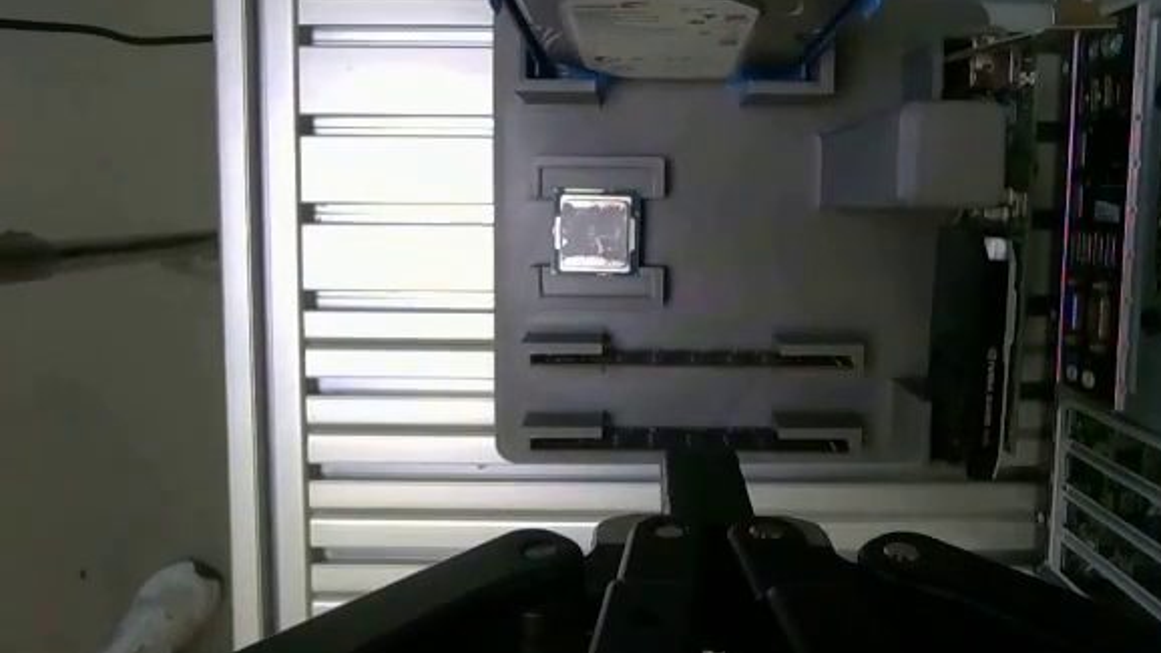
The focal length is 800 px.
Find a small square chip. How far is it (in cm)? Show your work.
Position in the image: (595, 224)
Opposite edges: (553, 230), (637, 234)
Size in the image = √((637 - 553)² + (234 - 230)²) = 84 px
Physical size ≈ 3.6 cm
Depth = focal length · physical size / size in the image = 800 · 3.6 / 84 = 34.3 cm
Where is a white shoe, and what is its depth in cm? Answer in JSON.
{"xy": [175, 601], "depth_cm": 114.2}
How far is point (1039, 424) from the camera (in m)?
0.364
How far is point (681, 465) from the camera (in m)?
0.156
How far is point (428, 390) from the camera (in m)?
0.363
